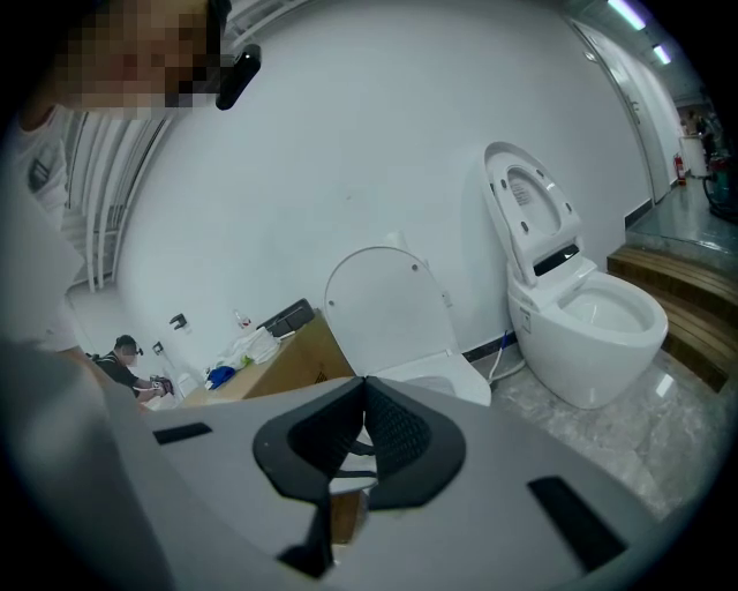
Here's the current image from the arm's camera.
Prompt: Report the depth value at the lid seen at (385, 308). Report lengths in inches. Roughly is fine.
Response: I'd estimate 20 in.

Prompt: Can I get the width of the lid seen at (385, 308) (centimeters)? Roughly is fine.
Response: About 36 cm across.

